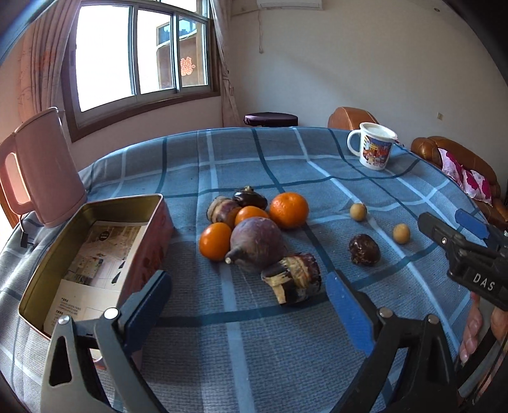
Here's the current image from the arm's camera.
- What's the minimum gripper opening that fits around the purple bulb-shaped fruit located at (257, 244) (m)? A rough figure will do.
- About 0.05 metres.
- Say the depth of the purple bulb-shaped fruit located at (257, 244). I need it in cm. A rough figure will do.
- 16 centimetres or so.
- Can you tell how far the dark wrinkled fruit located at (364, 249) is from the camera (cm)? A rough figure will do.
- Approximately 17 centimetres.
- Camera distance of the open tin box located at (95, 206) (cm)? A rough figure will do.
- Approximately 22 centimetres.
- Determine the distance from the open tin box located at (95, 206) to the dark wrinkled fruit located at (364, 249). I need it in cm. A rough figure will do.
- About 35 centimetres apart.
